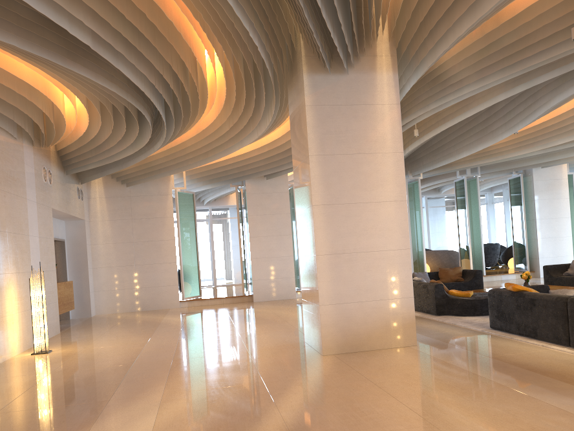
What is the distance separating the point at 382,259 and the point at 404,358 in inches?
53.4

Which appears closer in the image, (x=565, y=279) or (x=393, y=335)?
(x=393, y=335)

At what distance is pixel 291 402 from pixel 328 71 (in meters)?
4.24

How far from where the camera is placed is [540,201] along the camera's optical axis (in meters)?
18.1

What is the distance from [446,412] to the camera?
13.8 feet

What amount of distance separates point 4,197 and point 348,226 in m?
5.65

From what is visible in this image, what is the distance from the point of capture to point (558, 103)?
9876mm

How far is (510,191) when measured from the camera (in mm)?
19181

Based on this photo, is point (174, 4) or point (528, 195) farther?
point (528, 195)

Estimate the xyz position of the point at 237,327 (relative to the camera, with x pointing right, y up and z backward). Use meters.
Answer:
(-0.92, -2.09, -10.64)

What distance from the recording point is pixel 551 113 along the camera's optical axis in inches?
496

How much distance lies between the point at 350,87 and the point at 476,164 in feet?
33.2

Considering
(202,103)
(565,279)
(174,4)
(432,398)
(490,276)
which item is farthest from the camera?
(490,276)

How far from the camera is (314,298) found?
736cm

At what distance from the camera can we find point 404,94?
849 cm

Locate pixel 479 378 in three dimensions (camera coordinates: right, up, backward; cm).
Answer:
(180, -152, -521)

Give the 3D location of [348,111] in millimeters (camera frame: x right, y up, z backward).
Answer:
(778, 1312, -7327)

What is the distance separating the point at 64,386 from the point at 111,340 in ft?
12.7

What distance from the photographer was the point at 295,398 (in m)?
5.01

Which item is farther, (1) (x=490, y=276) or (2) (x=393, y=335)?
(1) (x=490, y=276)

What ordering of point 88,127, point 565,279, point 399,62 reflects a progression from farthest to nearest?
point 565,279 > point 88,127 > point 399,62

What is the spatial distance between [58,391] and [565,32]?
7016 mm

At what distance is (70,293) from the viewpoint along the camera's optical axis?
1334 centimetres
